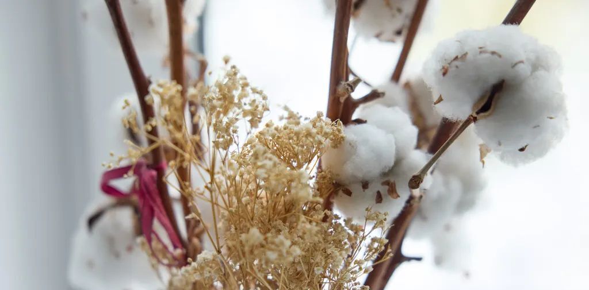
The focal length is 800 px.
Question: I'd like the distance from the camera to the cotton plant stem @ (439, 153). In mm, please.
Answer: 394 mm

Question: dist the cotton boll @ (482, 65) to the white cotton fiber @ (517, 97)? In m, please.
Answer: 0.022 m

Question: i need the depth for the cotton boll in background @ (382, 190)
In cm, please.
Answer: 43.5 cm

